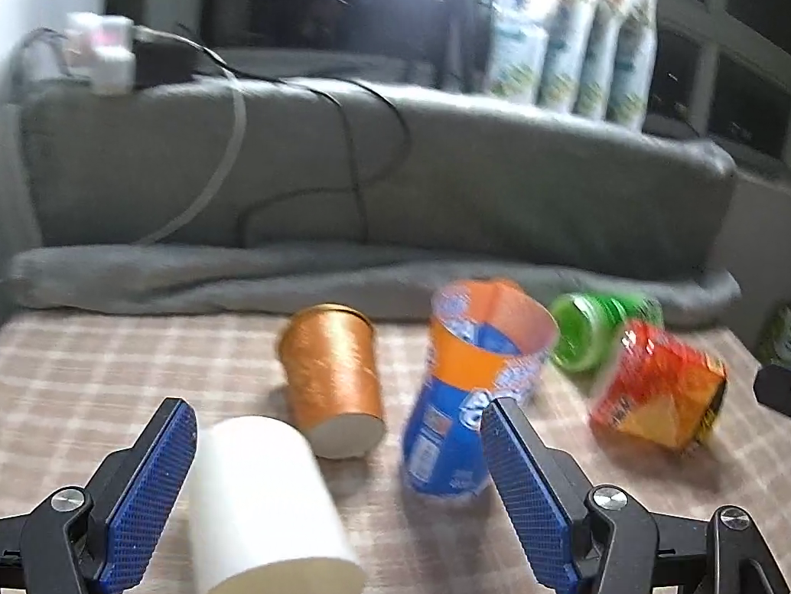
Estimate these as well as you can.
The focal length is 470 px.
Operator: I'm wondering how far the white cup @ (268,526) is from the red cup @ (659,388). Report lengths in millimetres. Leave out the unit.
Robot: 275
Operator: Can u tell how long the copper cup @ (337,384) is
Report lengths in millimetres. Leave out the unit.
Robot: 103
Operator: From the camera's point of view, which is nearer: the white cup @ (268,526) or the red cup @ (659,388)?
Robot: white cup
